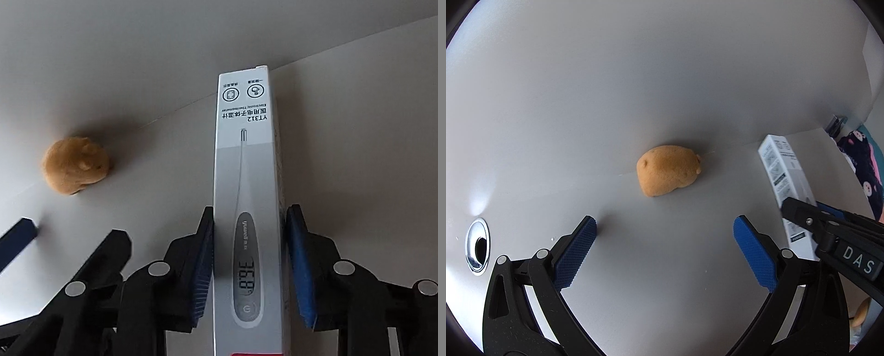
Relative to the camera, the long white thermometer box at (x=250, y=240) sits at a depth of 11 centimetres.
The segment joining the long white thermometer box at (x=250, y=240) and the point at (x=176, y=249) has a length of 3 centimetres.
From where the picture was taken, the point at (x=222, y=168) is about 13 centimetres away.
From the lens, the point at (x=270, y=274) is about 11 centimetres away.
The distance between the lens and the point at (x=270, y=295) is 10 centimetres.
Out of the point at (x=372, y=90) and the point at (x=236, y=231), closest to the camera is the point at (x=236, y=231).
